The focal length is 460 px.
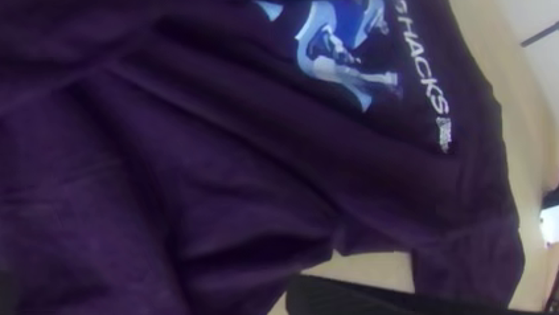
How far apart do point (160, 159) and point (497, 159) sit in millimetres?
423

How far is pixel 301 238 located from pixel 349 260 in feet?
0.186

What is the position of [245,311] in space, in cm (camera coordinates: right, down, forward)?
(-1.8, 9.3, 26.5)

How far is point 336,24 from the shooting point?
39.1 cm

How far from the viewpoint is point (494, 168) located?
50.3 centimetres

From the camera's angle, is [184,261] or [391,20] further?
[391,20]

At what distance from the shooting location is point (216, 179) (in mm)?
279

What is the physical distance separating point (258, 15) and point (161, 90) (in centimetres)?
11.4

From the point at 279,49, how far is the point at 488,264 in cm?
30.0

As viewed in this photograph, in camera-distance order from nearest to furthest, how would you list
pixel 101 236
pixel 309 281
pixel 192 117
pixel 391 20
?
pixel 309 281
pixel 101 236
pixel 192 117
pixel 391 20

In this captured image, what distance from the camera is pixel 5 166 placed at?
203mm

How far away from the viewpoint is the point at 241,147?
298 mm

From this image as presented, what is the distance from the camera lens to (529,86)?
2.454ft

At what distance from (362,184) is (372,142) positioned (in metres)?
0.042

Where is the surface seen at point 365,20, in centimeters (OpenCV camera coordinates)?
(8.9, -13.1, 42.8)

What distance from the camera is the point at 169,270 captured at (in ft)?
0.795

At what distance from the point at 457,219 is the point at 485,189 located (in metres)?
0.085

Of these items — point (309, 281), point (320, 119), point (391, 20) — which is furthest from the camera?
point (391, 20)

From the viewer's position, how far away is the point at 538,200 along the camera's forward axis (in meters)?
0.622

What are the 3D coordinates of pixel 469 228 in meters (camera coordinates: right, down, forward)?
(0.193, 0.066, 0.424)

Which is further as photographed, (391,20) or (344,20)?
(391,20)

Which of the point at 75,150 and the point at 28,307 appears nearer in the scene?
the point at 28,307

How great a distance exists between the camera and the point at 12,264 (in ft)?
0.629
